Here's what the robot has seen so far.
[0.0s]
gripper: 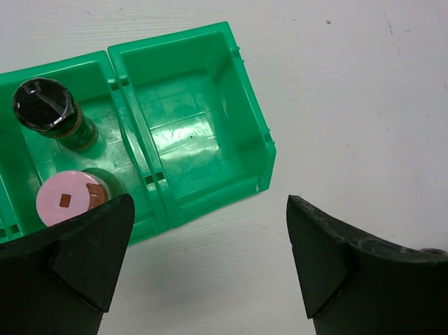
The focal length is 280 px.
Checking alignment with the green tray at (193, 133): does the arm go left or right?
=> left
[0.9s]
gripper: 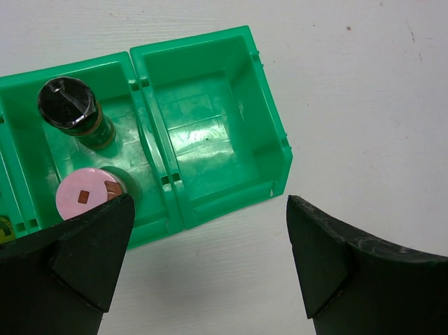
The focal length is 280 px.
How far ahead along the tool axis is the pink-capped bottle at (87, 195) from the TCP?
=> about 3.1 cm
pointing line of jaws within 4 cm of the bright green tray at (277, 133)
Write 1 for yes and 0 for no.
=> 0
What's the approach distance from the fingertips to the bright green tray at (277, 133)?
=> about 11.9 cm
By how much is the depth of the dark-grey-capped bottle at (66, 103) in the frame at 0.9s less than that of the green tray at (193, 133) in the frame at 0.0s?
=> 12.9 cm
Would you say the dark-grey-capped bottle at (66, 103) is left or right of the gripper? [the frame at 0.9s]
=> left
